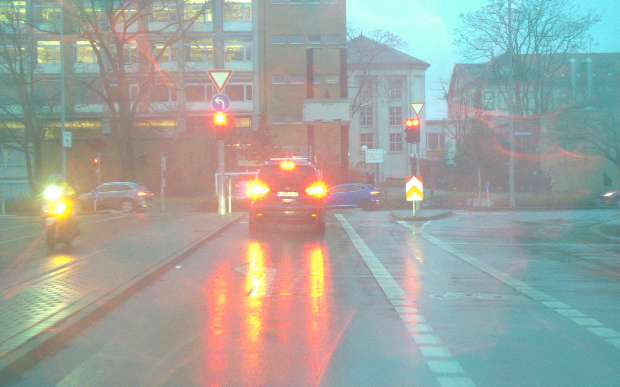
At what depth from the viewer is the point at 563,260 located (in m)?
27.9

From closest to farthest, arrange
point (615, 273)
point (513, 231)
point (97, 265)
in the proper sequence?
point (97, 265)
point (615, 273)
point (513, 231)

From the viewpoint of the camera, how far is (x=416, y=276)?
34641mm

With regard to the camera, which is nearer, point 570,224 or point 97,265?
point 97,265

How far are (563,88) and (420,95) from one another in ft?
33.0

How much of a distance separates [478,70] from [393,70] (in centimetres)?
406

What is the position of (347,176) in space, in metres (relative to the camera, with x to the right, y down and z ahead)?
(1.25, -0.41, 34.96)

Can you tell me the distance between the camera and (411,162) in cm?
3469

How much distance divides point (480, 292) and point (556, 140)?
7802 mm

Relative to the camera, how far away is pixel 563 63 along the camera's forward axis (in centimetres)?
2788

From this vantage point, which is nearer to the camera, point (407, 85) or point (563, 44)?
point (563, 44)

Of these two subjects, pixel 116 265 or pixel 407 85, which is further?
pixel 407 85

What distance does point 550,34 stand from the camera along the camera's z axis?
27.7 m

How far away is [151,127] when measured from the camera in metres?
34.7

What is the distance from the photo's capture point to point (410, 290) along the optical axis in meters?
34.6

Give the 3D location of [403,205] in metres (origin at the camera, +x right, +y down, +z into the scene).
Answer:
(3.01, 0.49, 34.76)

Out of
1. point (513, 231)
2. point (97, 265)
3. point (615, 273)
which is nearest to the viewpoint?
point (97, 265)

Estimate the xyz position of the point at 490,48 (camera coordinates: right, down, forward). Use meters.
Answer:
(5.64, -4.32, 34.08)

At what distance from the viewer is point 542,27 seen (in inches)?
1097

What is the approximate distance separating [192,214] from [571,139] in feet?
41.4

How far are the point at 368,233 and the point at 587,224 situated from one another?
28.6 feet

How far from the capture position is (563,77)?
2788cm

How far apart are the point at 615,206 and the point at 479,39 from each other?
11215 mm
